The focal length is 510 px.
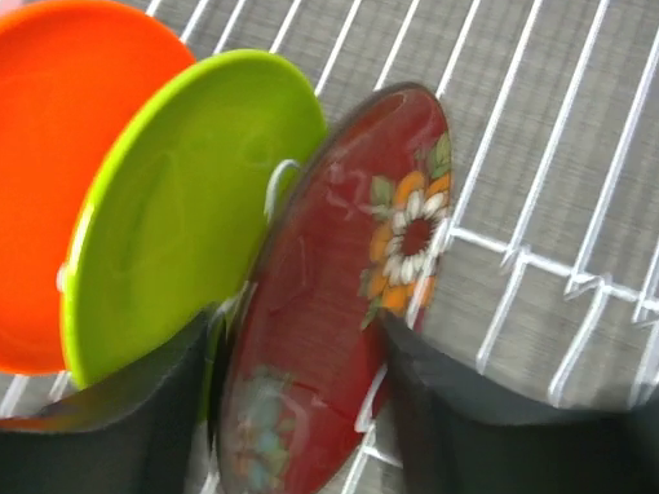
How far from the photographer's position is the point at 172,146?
5.83 inches

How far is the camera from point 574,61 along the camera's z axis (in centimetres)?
27.8

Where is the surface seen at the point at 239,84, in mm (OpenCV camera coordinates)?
(-30, -53, 167)

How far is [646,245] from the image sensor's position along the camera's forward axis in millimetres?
258

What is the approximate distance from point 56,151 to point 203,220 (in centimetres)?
5.8

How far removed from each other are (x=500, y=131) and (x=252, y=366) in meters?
0.211

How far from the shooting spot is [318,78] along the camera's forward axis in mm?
287

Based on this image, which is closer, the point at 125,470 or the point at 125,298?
the point at 125,470

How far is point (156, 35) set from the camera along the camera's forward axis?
0.195 metres

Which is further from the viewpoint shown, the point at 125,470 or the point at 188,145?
the point at 188,145

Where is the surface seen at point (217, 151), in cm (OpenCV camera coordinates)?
(-3.7, -3.1, 16.7)

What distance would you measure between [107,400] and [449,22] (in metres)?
0.277

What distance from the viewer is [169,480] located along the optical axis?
83 mm

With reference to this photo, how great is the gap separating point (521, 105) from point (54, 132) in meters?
0.226

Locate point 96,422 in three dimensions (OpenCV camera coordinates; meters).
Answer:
(-0.031, 0.023, 0.065)

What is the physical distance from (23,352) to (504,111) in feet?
0.827

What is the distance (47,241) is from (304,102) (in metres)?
0.108

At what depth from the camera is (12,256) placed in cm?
16.8

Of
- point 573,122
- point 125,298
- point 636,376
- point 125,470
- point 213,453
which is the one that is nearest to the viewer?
point 125,470

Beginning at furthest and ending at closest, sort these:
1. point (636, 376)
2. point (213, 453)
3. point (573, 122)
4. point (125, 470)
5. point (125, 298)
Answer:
1. point (573, 122)
2. point (636, 376)
3. point (125, 298)
4. point (213, 453)
5. point (125, 470)

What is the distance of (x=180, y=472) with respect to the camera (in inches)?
3.55

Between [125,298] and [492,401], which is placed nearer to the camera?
[492,401]

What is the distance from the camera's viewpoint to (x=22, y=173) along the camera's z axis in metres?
0.164
